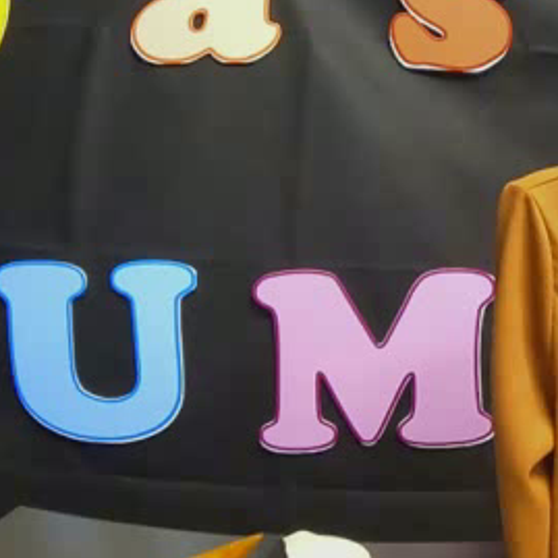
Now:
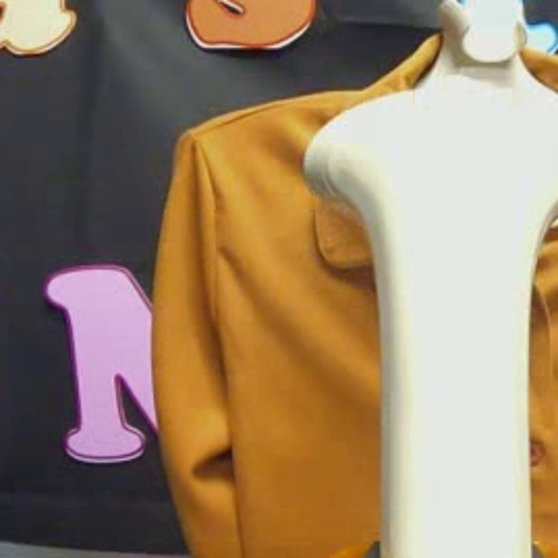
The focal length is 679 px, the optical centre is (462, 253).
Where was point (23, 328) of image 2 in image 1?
[225, 327]
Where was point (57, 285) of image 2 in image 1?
[265, 287]
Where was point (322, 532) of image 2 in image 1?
out of view
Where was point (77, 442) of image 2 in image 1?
[271, 435]
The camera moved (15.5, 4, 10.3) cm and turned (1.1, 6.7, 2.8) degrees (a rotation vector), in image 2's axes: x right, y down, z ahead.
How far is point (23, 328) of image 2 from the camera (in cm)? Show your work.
Match in image 1: (225, 327)
Lens distortion: too large to triangulate
Depth ≈ 76.1 cm
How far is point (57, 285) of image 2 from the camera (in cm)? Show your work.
Match in image 1: (265, 287)
Lens distortion: too large to triangulate
Depth ≈ 78.4 cm
